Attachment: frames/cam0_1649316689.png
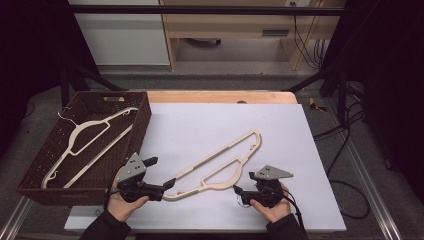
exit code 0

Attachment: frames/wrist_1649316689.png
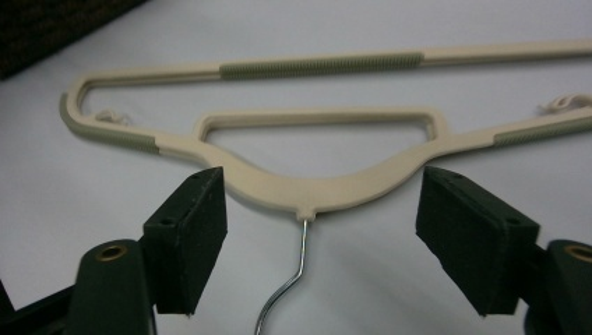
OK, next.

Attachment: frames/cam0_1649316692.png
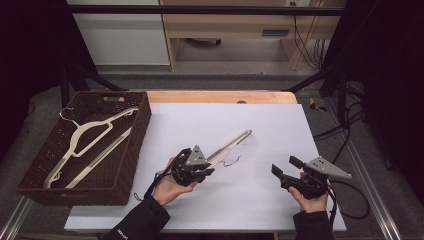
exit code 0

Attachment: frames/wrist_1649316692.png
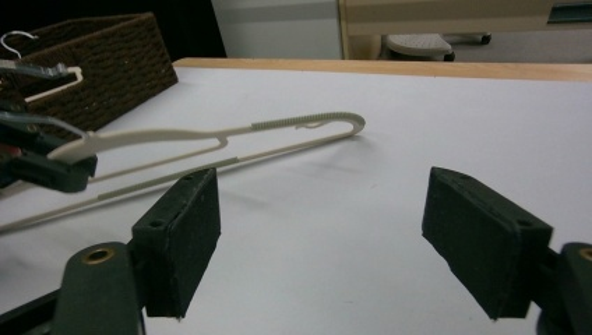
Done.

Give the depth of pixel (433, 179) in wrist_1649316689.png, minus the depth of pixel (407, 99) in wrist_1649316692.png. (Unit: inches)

-10.6 in.

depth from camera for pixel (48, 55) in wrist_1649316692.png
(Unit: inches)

Around 15.0 in.

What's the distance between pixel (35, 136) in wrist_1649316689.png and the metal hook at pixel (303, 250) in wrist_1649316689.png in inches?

Around 8.9 in.

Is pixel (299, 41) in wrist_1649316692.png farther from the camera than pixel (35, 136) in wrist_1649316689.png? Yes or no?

Yes.

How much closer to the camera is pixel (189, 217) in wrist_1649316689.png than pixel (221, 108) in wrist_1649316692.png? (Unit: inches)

14.4 in.

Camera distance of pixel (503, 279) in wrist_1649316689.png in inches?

Around 2.7 in.

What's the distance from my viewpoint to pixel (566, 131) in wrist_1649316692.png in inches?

Around 10.7 in.

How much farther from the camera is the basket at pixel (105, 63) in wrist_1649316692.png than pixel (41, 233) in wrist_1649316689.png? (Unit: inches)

10.5 in.

